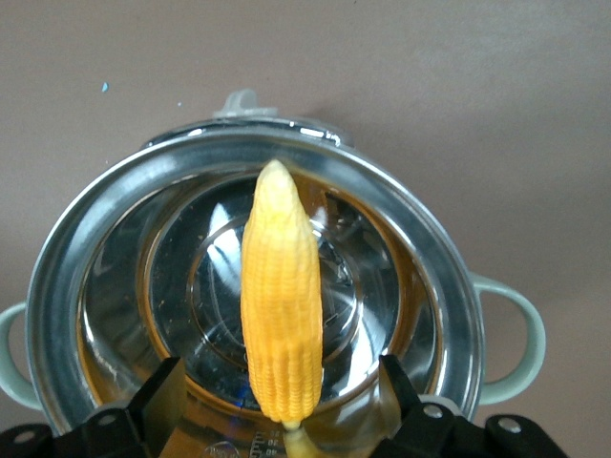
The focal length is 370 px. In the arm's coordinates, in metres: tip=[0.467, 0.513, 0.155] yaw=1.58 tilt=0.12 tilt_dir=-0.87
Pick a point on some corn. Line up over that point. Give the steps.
Corn: at (280, 305)
Where the gripper would land: (289, 341)
Offset right in the picture ≈ -0.003 m
Offset up in the picture ≈ 0.021 m
Picture right, in the arm's axes = (cos(yaw), sin(yaw)) = (cos(1.58), sin(1.58)) = (-0.009, 1.000)
Picture up, in the arm's axes = (-sin(yaw), cos(yaw)) = (-1.000, -0.009)
Move = offset right · picture right + offset up · picture up = -0.003 · (-0.009, 1.000) + 0.021 · (-1.000, -0.009) = (-0.021, -0.003) m
New position = tip + move = (0.467, 0.513) + (-0.021, -0.003) = (0.446, 0.510) m
Length of the move = √((-0.021)² + (-0.003)²) = 0.021 m
Lined up to begin with (within 0.02 m)? 0.021 ≥ 0.02, so no
